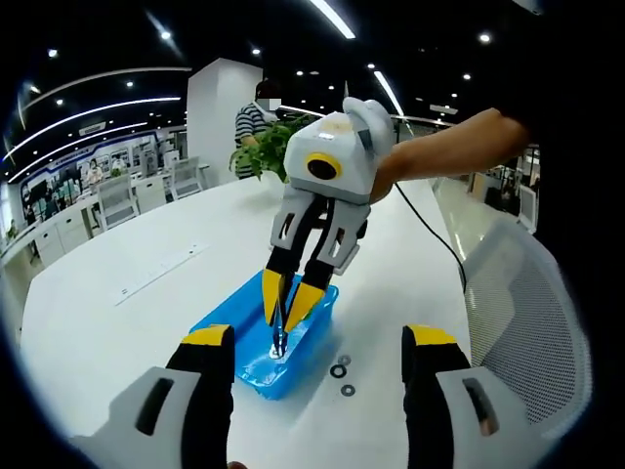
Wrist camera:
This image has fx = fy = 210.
Input: Which one is deeper in the image, the spot at (x=220, y=182) or the spot at (x=304, y=169)? Reply in plain English.
Output: Probably the spot at (x=220, y=182).
Input: Which one is deeper in the image, the spot at (x=231, y=296) or the spot at (x=430, y=228)? Reply in plain English.
Output: Probably the spot at (x=430, y=228).
Input: Which one is deeper in the image, the spot at (x=327, y=311) or the spot at (x=322, y=184)? Reply in plain English.
Output: Probably the spot at (x=327, y=311).
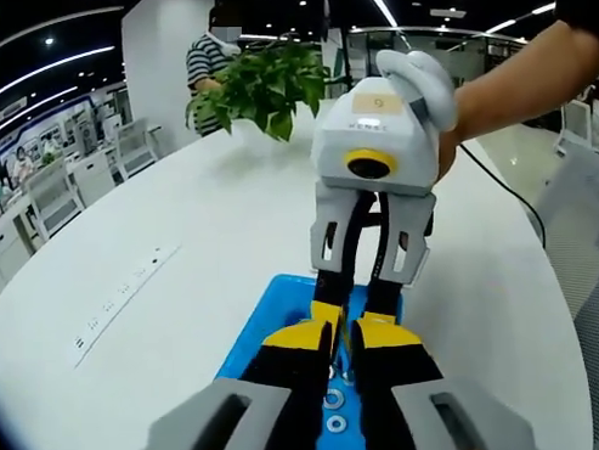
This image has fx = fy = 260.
Input: Which one is deeper in the image, the spot at (x=351, y=200) or the spot at (x=474, y=33)? Reply in plain English.
Output: Probably the spot at (x=474, y=33).
Input: Which one is deeper in the image, the spot at (x=525, y=297) or the spot at (x=442, y=18)? Reply in plain English.
Output: Probably the spot at (x=442, y=18).
Input: Which one is deeper in the image, the spot at (x=470, y=331) or the spot at (x=416, y=69)? Reply in plain English.
Output: Probably the spot at (x=470, y=331).
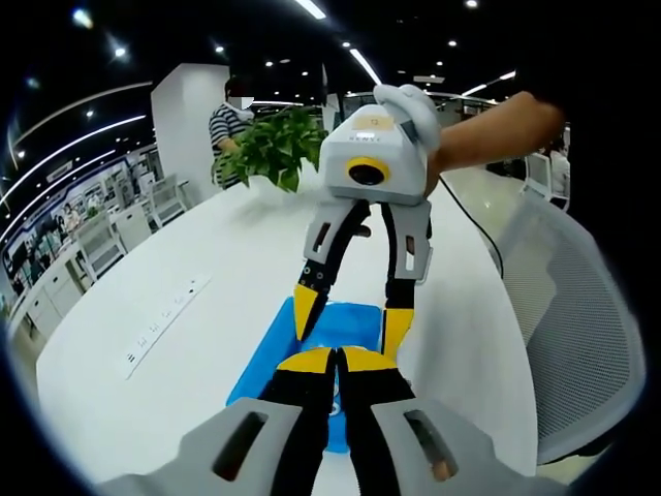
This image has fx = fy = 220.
Input: Which one is deeper in the image, the spot at (x=186, y=331) or the spot at (x=481, y=269)? Reply in plain English.
Output: Probably the spot at (x=481, y=269).
Input: Which one is deeper in the image, the spot at (x=254, y=134) or the spot at (x=428, y=114)? Reply in plain English.
Output: Probably the spot at (x=254, y=134).
Input: Which one is deeper in the image, the spot at (x=521, y=276) or the spot at (x=488, y=217)? Reply in plain English.
Output: Probably the spot at (x=488, y=217).
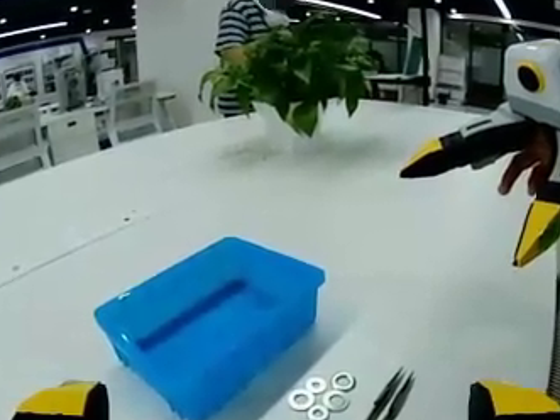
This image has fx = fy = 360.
Input: Which one is deeper in the image, the spot at (x=168, y=65) or the spot at (x=21, y=349)? Reply in plain English.
Output: Probably the spot at (x=168, y=65).
Input: Which one is deeper in the image, the spot at (x=242, y=163) or the spot at (x=43, y=49)? Reply in plain English.
Output: Probably the spot at (x=43, y=49).
Input: Which one is deeper in the image, the spot at (x=433, y=392) or the spot at (x=310, y=66)? Reply in plain English.
Output: Probably the spot at (x=310, y=66).
